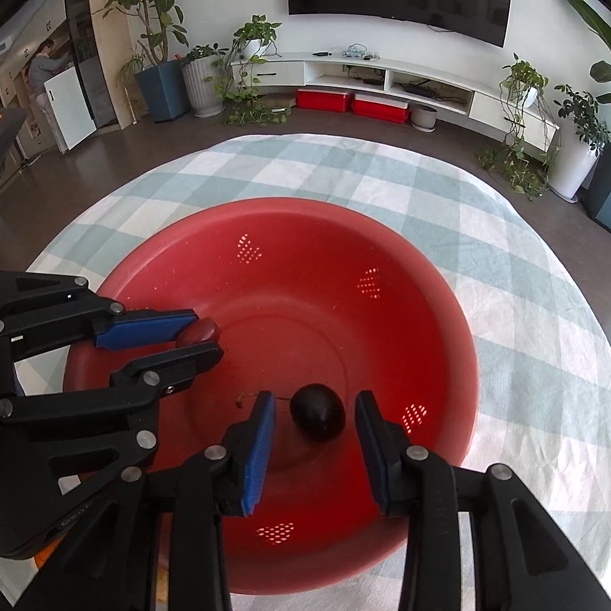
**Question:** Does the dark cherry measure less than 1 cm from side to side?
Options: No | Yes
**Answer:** No

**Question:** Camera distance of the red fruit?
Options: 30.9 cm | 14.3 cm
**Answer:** 14.3 cm

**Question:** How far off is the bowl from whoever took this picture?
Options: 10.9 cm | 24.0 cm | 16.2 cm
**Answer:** 16.2 cm

